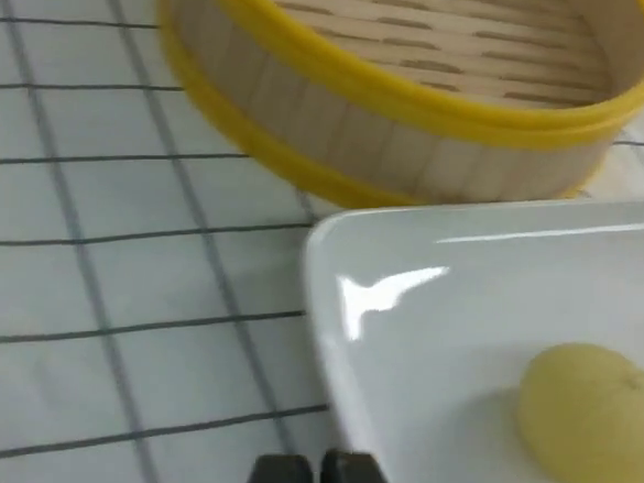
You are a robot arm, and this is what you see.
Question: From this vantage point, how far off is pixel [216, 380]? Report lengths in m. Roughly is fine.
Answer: Pixel [216, 380] sits about 0.33 m away.

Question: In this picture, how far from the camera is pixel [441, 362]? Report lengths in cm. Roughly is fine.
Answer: Around 36 cm.

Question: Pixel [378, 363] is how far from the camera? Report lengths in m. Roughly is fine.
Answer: 0.35 m from the camera.

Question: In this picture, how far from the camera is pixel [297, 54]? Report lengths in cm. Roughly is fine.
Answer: 37 cm or so.

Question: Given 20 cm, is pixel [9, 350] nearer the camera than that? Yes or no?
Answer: No.

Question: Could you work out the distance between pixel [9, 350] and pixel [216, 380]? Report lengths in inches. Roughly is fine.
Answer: Just about 3 in.

